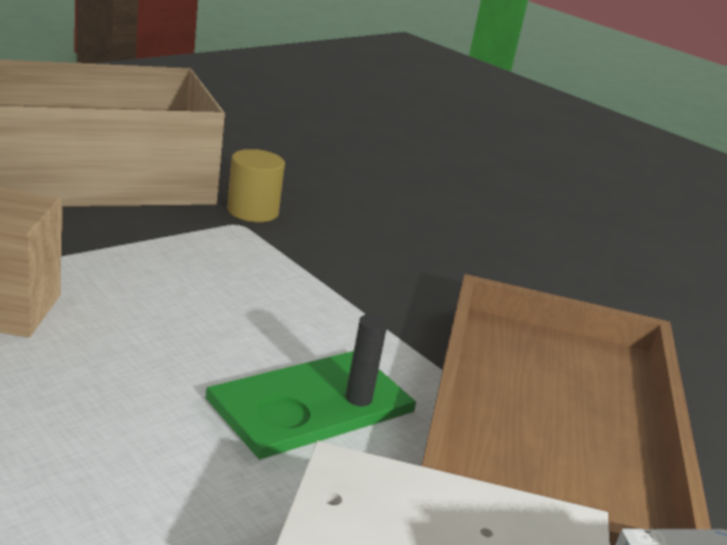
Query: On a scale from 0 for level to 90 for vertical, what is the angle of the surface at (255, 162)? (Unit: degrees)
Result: 2 deg
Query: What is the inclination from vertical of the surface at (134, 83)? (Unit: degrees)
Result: 0 deg
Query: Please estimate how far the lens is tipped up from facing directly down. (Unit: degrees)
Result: 63 deg
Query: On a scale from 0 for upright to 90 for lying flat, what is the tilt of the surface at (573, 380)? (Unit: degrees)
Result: 90 deg
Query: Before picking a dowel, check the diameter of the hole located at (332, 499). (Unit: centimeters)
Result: 0.9 centimeters
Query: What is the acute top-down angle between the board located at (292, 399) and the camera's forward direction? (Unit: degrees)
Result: 50 deg
